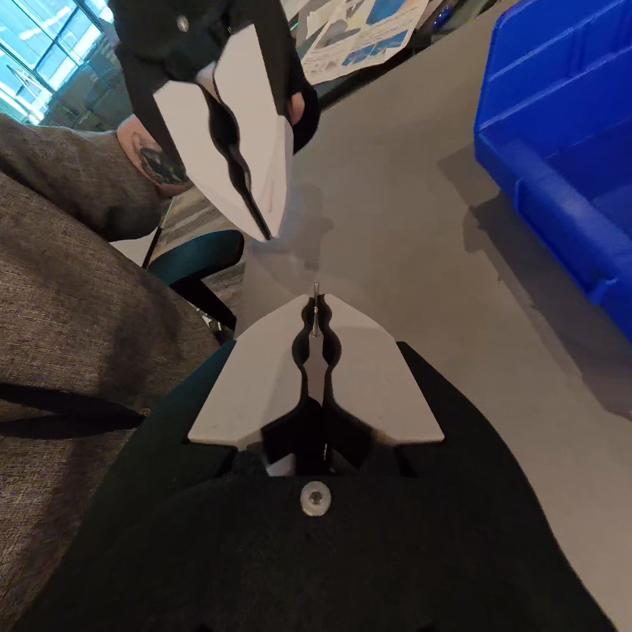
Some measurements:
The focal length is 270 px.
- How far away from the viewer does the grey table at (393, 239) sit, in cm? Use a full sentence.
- Seen from the camera, the grey table at (393, 239) lies at a depth of 24.5 cm.
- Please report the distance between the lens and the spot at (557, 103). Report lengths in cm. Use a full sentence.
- Seen from the camera, the spot at (557, 103) lies at a depth of 17.5 cm.
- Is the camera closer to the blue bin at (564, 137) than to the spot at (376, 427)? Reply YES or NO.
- NO
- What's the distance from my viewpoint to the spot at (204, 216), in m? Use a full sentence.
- From where the picture was taken, the spot at (204, 216) is about 2.216 m away.
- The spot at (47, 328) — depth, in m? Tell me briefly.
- The depth of the spot at (47, 328) is 0.205 m.
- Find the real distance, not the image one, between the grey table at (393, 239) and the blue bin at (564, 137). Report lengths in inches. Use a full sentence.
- The 3D distance between the grey table at (393, 239) and the blue bin at (564, 137) comes to 5.3 in.
